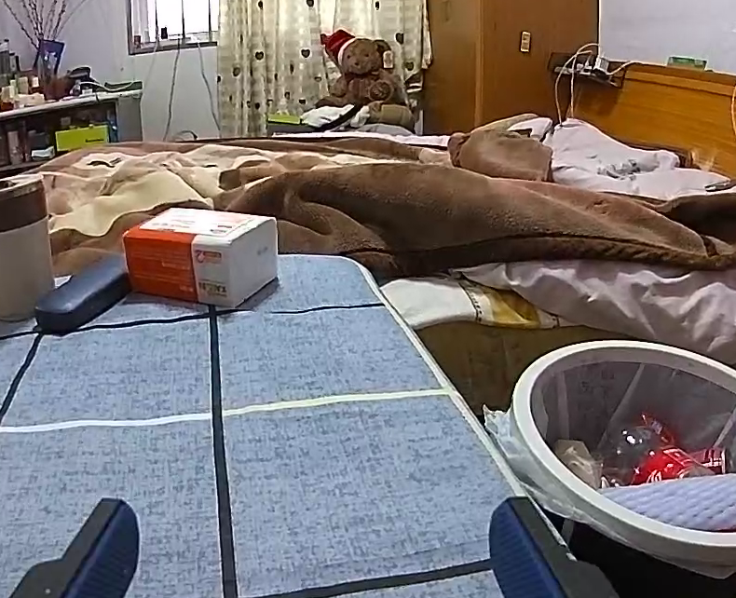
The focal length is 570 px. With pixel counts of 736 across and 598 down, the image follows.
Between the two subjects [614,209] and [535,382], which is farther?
[614,209]

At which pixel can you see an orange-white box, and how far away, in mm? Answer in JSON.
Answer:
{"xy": [201, 254], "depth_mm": 502}

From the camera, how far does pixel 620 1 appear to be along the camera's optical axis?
188.3 centimetres

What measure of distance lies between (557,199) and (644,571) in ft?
2.37

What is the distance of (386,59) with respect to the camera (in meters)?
2.63

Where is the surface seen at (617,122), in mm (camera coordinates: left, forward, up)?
(-898, 1858, 643)

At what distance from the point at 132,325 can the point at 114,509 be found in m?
0.42

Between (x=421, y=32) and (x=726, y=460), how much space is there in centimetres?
265.1

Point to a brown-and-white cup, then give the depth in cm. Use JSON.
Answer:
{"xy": [10, 250], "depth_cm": 46.8}

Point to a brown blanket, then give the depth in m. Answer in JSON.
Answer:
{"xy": [460, 208], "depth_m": 0.853}

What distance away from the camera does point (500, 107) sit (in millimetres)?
2137

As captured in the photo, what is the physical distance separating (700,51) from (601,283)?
1.28 meters

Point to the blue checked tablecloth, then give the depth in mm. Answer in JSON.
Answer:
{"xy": [97, 478], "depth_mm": 292}

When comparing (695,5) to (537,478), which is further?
(695,5)

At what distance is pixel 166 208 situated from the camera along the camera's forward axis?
2.957 ft

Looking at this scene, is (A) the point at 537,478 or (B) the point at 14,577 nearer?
(B) the point at 14,577

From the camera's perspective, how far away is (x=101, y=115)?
231.2 cm

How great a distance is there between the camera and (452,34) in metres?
2.30

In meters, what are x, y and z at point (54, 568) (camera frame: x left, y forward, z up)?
(0.050, 0.076, -0.043)

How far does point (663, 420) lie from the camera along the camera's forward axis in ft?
1.47

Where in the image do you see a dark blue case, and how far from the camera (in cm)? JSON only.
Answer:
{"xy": [83, 292], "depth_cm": 49.5}

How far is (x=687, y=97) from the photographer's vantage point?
1.49 meters
